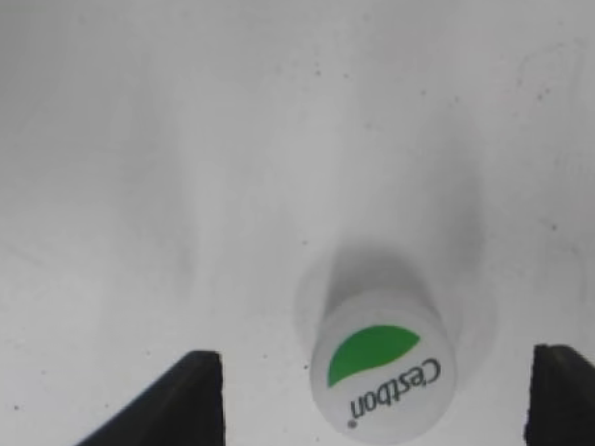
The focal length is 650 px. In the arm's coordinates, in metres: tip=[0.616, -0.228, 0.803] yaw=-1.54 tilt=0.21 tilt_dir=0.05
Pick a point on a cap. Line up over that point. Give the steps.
Cap: at (381, 376)
Spot straight below the gripper: (380, 377)
Gap right in the picture ~ 0.000 m
Gap up in the picture ~ 0.000 m
Picture right, in the arm's axes = (cos(yaw), sin(yaw)) = (cos(-1.54), sin(-1.54)) = (0.031, -1.000)
Picture up, in the arm's axes = (-sin(yaw), cos(yaw)) = (1.000, 0.031)
Move = gap right * picture right + gap up * picture up = 0.000 * (0.031, -1.000) + 0.000 * (1.000, 0.031) = (0.000, 0.000) m
New position = tip + move = (0.616, -0.228) + (0.000, 0.000) = (0.616, -0.228) m
Distance to move = sqrt(0.000**2 + 0.000**2) = 0.000 m
Lined up before moving (within 0.02 m)? 0.000 < 0.02, so yes
